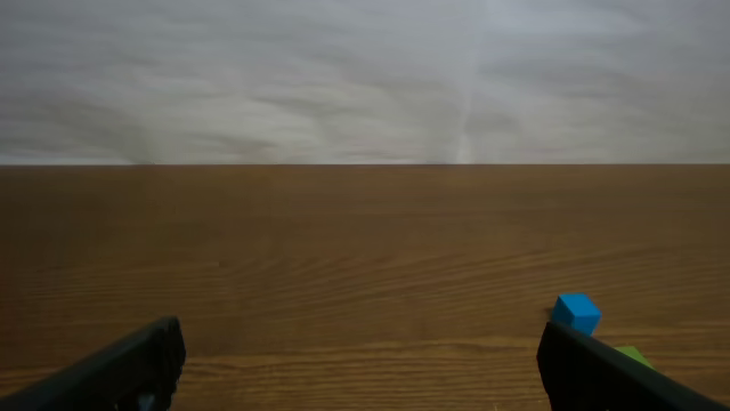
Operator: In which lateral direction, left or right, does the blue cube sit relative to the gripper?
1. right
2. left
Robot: 1.
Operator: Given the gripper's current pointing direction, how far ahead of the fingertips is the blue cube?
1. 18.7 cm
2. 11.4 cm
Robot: 1.
